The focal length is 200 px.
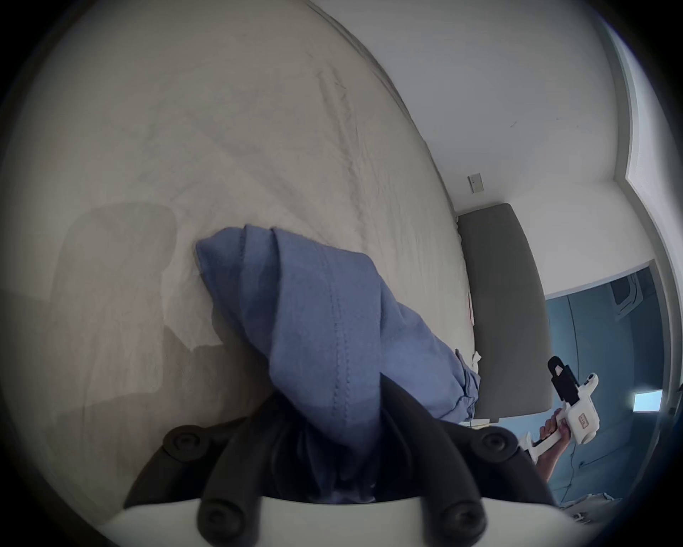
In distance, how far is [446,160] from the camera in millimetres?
1127

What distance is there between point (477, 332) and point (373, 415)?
4.194 feet

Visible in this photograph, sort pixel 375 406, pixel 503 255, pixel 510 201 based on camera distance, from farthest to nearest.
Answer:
1. pixel 510 201
2. pixel 503 255
3. pixel 375 406

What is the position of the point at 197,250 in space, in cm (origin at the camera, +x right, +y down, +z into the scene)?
(-5.6, -0.9, 6.6)

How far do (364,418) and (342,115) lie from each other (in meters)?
0.28

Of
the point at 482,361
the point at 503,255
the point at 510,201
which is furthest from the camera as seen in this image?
the point at 510,201

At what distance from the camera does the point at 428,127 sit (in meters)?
0.96

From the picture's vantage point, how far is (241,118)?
0.288 feet

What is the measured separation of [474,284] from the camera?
115.8 cm

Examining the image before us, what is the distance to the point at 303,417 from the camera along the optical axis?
6.4 centimetres

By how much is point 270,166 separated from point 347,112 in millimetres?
191

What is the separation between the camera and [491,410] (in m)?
0.73

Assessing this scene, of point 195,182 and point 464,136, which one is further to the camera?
point 464,136

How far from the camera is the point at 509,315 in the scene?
91.5 centimetres

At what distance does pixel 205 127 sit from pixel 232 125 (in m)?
0.02

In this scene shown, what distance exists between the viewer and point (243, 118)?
3.51 inches

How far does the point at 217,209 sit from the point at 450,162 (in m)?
1.52

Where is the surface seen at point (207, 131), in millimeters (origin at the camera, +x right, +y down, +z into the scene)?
(-69, -73, 71)

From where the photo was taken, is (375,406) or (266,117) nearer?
(375,406)

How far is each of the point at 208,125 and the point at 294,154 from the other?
0.201ft

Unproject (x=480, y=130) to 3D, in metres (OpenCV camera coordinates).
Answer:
(0.870, -0.903, 0.853)

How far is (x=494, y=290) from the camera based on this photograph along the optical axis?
104.7cm

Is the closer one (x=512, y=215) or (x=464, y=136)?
(x=464, y=136)
